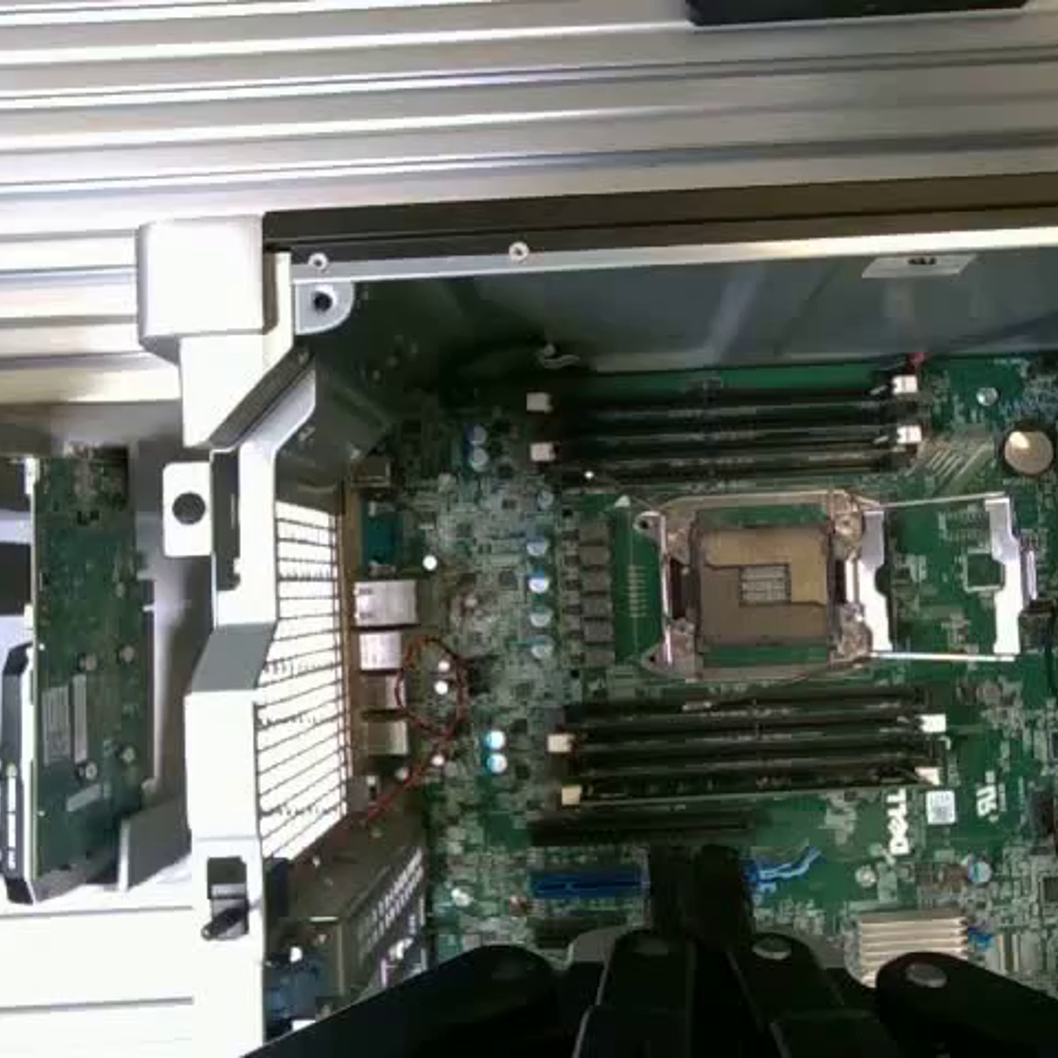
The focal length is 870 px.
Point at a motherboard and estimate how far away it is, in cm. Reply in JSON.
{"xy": [794, 441], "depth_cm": 36.1}
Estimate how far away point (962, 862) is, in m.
0.353
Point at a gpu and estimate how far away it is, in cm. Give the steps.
Position in the image: (87, 640)
Edges: (92, 452), (92, 871)
Size in the image = 871 - 452 = 419 px
True size ≈ 15.9 cm
Depth = focal length · true size / size in the image = 870 · 15.9 / 419 = 33.0 cm
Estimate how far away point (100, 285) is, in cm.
38.9
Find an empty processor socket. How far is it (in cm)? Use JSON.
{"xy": [761, 583], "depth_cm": 35.9}
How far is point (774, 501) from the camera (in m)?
0.361
